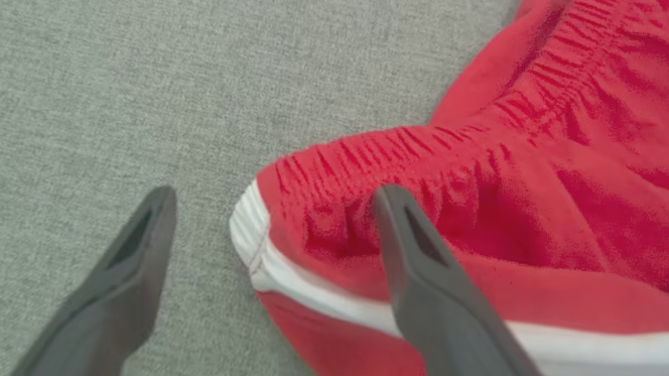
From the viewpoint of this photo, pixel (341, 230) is 125 millimetres away.
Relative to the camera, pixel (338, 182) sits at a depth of 128 millimetres.
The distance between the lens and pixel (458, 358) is 73 millimetres.
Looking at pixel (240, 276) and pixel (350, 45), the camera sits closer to pixel (240, 276).
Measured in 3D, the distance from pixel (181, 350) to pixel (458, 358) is 76 millimetres.
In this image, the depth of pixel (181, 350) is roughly 120 millimetres.
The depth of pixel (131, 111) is 147 millimetres.
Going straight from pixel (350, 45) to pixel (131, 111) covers 83 millimetres.
